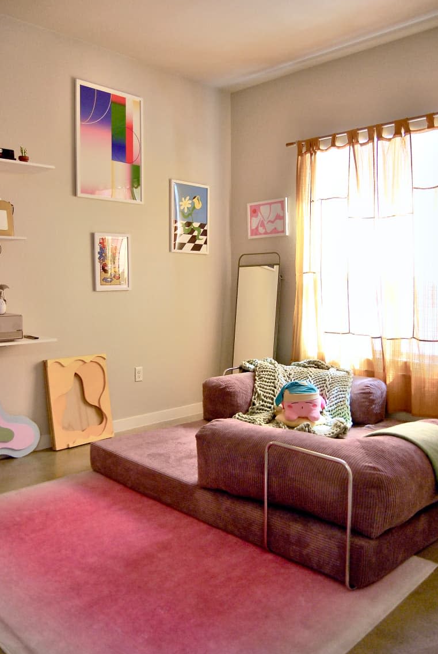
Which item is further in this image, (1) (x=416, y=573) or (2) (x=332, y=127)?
(2) (x=332, y=127)

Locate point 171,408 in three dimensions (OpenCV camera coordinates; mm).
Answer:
(-413, 706, 4810)

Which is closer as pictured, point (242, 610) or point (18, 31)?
point (242, 610)

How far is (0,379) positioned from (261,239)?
2457 millimetres

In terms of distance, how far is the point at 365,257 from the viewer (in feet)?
13.2

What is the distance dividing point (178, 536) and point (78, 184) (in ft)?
8.55

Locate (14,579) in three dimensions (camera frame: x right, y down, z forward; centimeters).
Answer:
(-81, 101, 222)

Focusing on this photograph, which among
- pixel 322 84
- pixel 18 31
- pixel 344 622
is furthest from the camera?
pixel 322 84

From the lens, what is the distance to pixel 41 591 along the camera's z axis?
2.13 m

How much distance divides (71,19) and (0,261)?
1.65m

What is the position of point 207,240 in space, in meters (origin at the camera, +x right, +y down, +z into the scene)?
(-0.10, -0.77, 4.97)

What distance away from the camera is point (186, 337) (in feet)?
16.0

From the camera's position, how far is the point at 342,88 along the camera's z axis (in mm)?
4225

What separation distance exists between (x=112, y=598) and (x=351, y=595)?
89cm

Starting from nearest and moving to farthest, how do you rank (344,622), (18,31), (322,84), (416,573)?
(344,622) → (416,573) → (18,31) → (322,84)

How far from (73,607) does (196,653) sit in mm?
530

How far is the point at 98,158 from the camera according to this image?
413 cm

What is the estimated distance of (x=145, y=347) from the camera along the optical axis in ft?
15.1

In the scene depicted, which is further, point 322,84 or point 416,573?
point 322,84

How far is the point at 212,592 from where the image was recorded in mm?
2106

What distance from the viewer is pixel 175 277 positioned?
475 cm

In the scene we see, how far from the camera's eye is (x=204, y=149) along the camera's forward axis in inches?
194

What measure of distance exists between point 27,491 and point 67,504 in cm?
33
